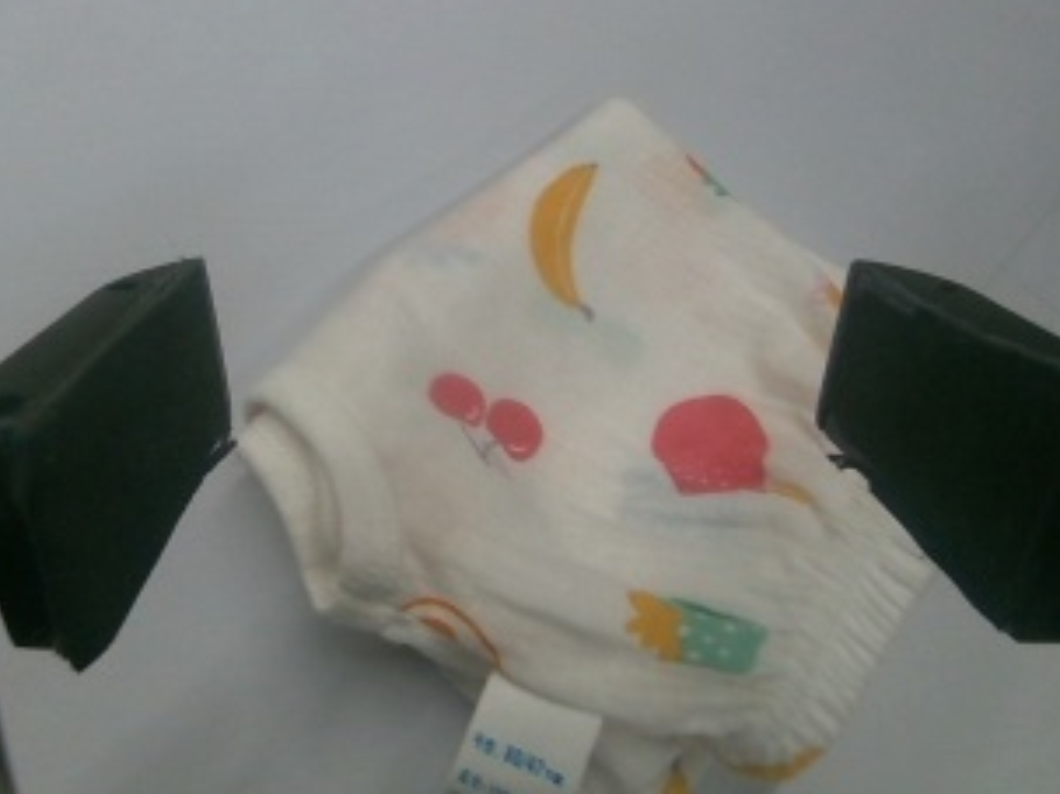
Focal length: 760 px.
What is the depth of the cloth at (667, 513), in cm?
15.9
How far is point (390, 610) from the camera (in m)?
0.134
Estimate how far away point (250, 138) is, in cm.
21.6
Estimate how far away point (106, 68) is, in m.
0.220
